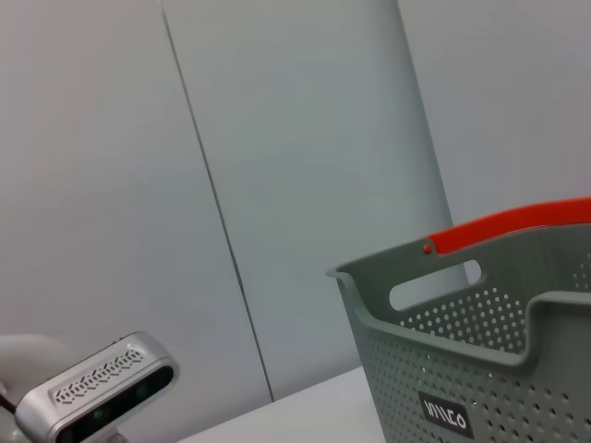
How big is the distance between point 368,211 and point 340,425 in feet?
1.136

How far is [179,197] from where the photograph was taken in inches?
31.29

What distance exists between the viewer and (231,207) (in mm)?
819

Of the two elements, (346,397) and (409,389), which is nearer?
(409,389)

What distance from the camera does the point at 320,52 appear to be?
858 millimetres

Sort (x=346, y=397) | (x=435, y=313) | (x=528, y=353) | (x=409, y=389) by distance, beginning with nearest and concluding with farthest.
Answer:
1. (x=528, y=353)
2. (x=409, y=389)
3. (x=435, y=313)
4. (x=346, y=397)

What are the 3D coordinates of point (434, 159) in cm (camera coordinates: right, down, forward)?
(21.6, -10.5, 91.9)

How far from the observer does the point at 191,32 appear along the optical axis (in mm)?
798

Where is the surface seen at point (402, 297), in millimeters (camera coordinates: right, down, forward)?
(160, 120, 902)

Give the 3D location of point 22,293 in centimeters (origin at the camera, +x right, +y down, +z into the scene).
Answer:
(-36.2, 9.2, 73.0)

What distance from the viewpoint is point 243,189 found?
32.46 inches

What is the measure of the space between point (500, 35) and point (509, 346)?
37.8cm

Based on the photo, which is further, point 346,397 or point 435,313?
point 346,397

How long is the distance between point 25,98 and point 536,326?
27.32 inches

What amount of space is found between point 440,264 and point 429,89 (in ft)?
1.233

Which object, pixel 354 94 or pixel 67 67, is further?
pixel 354 94

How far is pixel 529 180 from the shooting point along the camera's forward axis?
0.718 meters

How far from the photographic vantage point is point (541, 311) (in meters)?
0.261

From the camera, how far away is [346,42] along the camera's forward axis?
2.856 ft

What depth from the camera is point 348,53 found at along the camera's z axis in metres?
0.872

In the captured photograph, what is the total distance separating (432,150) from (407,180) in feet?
0.216

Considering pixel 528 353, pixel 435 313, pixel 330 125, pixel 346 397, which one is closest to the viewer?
pixel 528 353

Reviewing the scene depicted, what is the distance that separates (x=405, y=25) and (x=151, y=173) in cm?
44.5
